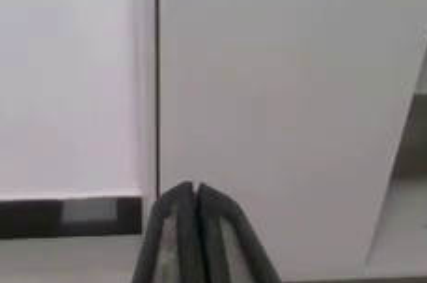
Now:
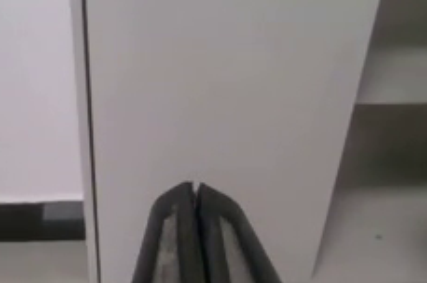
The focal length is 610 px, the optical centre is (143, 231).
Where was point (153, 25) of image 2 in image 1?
[222, 20]
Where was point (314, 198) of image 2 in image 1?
[370, 187]
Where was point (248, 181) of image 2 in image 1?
[307, 172]
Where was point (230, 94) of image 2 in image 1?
[293, 86]
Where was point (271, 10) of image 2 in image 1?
[336, 3]
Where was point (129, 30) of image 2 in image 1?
[199, 26]
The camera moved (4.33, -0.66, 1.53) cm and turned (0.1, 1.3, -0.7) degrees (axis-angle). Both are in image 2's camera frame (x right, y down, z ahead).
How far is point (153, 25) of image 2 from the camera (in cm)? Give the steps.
In image 1: (222, 20)
Lens distortion: small
With the camera's turn undone = (222, 20) rotated by (-0.1, -1.3, 0.7) degrees = (210, 23)
Disparity in x = 210 - 153 = 57 px
Pixels from centre = 210 - 143 = 67 px
Depth = (focal length × move right - pixels from centre × move ahead) / disparity = (610 × 4.33 - 67 × 1.53) / 57 = (2641.3 - 102.51) / 57 = 2538.79 / 57 = 44.5 cm
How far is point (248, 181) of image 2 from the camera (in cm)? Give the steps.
In image 1: (307, 172)
Lens distortion: small
With the camera's turn undone = (307, 172) rotated by (-0.1, -1.3, 0.7) degrees = (293, 175)
Disparity in x = 293 - 248 = 45 px
Pixels from centre = 293 - 143 = 150 px
Depth = (focal length × move right - pixels from centre × move ahead) / disparity = (610 × 4.33 - 150 × 1.53) / 45 = (2641.3 - 229.5) / 45 = 2411.8 / 45 = 53.6 cm
